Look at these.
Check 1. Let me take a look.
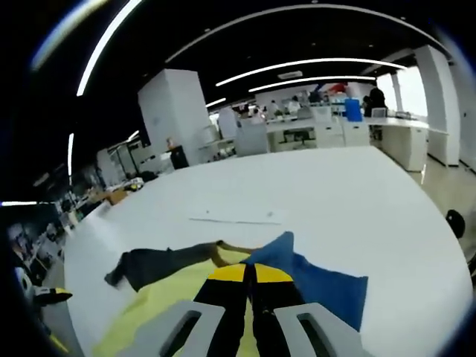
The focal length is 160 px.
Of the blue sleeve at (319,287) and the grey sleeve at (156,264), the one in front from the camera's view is the blue sleeve.
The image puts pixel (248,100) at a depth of 5.722 m.
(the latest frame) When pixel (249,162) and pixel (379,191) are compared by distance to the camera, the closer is pixel (379,191).
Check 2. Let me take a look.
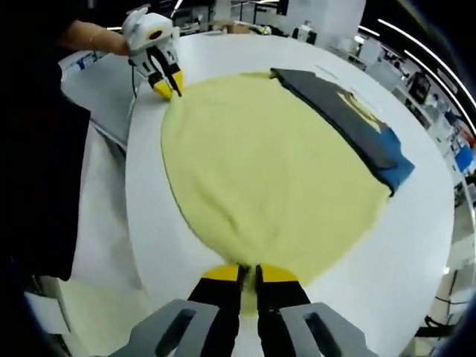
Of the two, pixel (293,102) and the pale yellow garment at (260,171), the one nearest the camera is the pale yellow garment at (260,171).
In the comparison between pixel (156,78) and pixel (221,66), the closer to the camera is pixel (156,78).
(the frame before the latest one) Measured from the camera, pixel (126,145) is 4.409 m away.
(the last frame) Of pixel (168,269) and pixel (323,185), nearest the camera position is pixel (168,269).
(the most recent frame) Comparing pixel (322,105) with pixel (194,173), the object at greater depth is pixel (322,105).
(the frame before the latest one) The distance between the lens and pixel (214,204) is 0.508 m.
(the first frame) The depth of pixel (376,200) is 0.301 m.
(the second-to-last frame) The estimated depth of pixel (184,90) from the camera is 2.469 m.
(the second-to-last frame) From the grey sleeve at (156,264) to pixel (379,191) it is 0.610 m.
